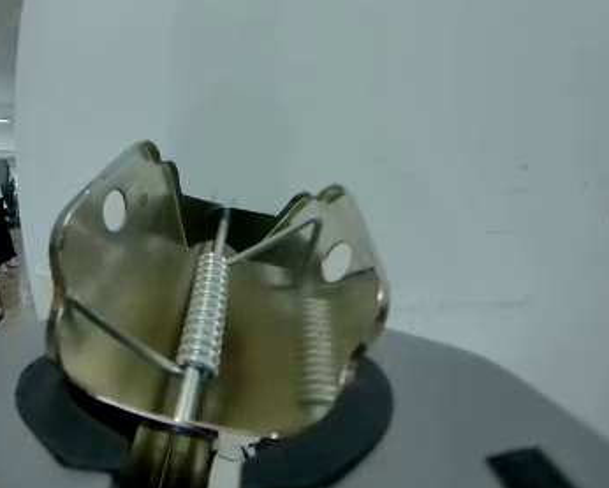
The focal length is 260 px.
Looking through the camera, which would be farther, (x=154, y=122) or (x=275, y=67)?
(x=154, y=122)

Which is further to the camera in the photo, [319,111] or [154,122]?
[154,122]

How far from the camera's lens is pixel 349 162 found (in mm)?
385

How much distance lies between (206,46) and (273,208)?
313 millimetres

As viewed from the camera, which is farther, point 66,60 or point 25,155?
point 25,155

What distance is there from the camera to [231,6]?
12.84 inches

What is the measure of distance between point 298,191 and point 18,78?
42.83 inches

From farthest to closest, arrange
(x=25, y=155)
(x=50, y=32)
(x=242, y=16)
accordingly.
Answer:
(x=25, y=155)
(x=50, y=32)
(x=242, y=16)

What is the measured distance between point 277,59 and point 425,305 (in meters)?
0.435

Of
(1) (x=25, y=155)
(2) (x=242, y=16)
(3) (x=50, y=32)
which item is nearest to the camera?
(2) (x=242, y=16)

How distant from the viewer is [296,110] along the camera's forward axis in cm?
37.2

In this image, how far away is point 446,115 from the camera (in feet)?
1.133

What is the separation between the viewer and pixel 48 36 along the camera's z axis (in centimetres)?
37.9

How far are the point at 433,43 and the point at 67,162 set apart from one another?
0.841 metres

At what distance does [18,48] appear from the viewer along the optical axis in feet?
1.330

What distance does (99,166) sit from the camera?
469mm

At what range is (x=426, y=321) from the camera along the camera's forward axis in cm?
42.6

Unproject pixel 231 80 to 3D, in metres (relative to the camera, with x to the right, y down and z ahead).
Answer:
(-0.108, -0.268, 0.370)

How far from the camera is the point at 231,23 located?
33.8 centimetres

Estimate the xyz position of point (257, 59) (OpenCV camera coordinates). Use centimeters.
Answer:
(-5.8, -29.1, 35.4)

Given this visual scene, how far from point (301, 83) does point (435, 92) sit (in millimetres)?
193

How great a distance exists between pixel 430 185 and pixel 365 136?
11.4 cm

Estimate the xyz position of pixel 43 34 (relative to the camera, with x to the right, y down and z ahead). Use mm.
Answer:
(-792, -633, 378)
